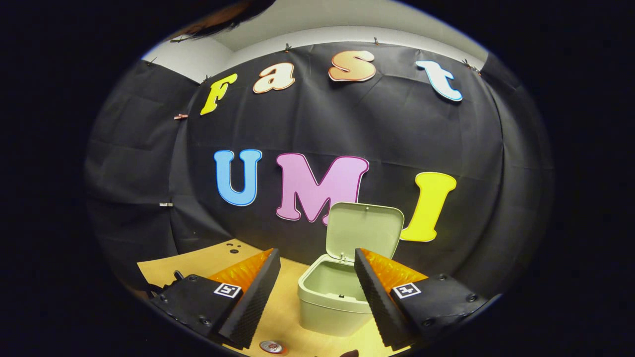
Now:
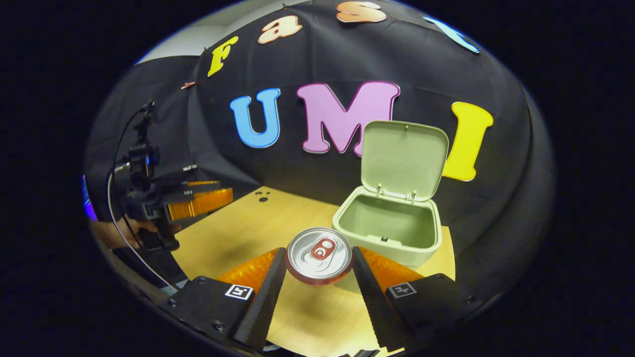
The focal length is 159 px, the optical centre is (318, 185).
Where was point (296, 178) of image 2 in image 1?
[267, 237]
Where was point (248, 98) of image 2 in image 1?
[231, 153]
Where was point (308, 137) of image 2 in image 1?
[282, 204]
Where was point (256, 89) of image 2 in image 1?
[241, 145]
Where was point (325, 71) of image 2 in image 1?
[305, 140]
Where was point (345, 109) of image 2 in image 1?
[317, 182]
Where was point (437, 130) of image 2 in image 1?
[394, 209]
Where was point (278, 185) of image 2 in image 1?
[249, 240]
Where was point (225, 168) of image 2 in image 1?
[200, 215]
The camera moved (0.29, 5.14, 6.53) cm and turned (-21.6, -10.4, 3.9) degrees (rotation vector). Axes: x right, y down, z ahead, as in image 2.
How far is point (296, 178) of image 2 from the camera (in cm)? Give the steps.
Same point in image 1: (267, 237)
Lens distortion: too large to triangulate
Depth ≈ 76.5 cm
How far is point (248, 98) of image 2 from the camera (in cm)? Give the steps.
Same point in image 1: (231, 153)
Lens distortion: too large to triangulate
Depth ≈ 55.2 cm
